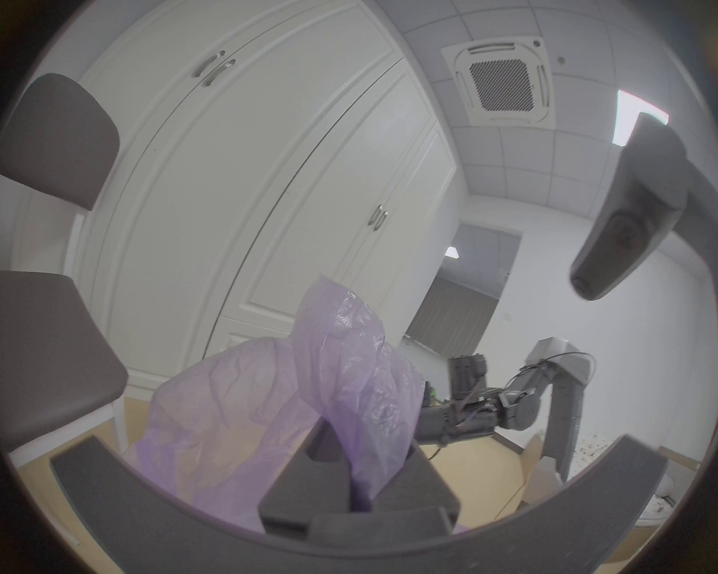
Operator: From the camera's point of view, how much farther is the point at column 533, row 278 than the point at column 238, row 137 (centimetres)? No need to be exact.
Robot: approx. 140cm
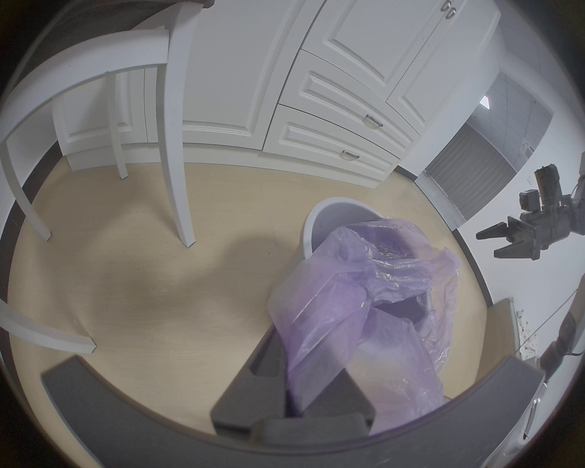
Operator: From the camera's point of view, how much farther is the point at column 348, row 134 than the point at column 224, row 361 (centimetres)? No need to be exact.
Robot: approx. 33cm
